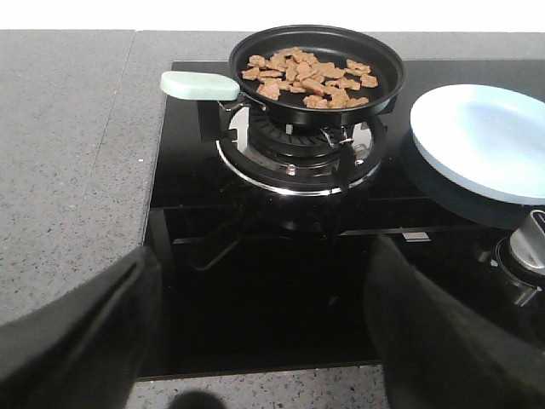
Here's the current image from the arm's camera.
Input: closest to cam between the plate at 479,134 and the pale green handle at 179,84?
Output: The pale green handle
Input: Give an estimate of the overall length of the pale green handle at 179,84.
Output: 6.1 cm
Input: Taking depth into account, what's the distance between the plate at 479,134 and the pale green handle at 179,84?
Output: 34.2 cm
